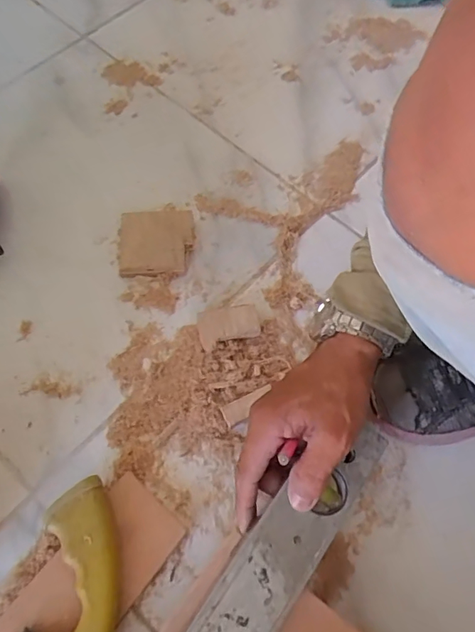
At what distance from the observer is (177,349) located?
46.9 cm

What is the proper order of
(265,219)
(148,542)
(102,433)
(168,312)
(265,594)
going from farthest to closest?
(265,219)
(168,312)
(102,433)
(148,542)
(265,594)

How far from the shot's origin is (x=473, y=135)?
0.12 metres

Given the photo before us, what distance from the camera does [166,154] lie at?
566 mm

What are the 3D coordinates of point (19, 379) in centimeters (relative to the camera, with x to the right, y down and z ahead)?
(-20.6, 6.0, 45.0)

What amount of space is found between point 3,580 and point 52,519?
7.5 cm

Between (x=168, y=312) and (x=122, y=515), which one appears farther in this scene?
(x=168, y=312)

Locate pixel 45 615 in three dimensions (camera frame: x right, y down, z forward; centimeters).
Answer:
(-14.4, 22.5, 35.7)

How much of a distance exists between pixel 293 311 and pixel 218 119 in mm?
272

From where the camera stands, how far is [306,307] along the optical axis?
493mm

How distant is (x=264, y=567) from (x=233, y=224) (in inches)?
13.52

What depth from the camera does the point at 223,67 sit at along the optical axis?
2.045 feet

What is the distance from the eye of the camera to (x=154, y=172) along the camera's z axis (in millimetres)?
556

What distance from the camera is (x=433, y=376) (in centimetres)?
42.1

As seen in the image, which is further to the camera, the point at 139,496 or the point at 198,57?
the point at 198,57

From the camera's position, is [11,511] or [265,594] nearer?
[265,594]

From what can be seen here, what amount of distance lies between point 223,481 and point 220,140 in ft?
1.29

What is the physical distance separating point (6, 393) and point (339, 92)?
531mm

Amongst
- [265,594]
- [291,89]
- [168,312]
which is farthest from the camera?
[291,89]

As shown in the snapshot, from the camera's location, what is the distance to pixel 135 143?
57.0 centimetres

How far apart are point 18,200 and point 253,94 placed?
0.32 metres

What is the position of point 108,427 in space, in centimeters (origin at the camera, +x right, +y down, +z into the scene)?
(-11.8, 10.2, 43.5)

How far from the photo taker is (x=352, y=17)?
26.61 inches
